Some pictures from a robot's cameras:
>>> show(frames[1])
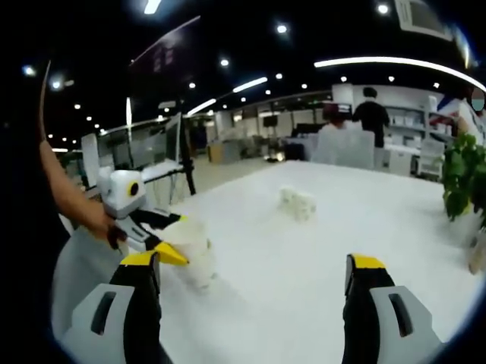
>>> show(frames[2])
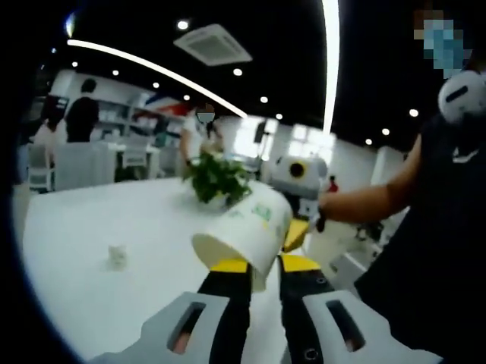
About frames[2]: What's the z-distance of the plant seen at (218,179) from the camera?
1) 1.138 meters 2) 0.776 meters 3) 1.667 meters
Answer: 2)
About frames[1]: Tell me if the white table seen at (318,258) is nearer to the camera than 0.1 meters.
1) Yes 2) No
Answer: 2)
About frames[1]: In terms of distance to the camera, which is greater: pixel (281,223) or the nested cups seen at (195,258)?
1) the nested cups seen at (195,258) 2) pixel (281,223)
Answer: 2)
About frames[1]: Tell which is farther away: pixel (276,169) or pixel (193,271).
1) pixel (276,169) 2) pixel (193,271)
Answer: 1)
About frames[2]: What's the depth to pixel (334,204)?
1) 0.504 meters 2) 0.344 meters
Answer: 2)
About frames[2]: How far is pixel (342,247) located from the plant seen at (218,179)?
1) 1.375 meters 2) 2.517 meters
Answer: 2)
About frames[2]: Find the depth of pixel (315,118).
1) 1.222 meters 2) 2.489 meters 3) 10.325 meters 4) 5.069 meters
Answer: 4)
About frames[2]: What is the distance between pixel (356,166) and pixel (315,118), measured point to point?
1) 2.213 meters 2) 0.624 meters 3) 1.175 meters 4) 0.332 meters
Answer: 1)
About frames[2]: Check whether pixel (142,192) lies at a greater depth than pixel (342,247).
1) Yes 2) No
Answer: 2)
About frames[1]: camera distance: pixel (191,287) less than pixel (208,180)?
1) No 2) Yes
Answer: 2)
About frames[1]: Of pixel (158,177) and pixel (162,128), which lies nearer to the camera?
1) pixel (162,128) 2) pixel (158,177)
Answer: 2)
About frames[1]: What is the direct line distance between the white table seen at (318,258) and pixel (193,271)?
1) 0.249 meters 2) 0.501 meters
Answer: 1)
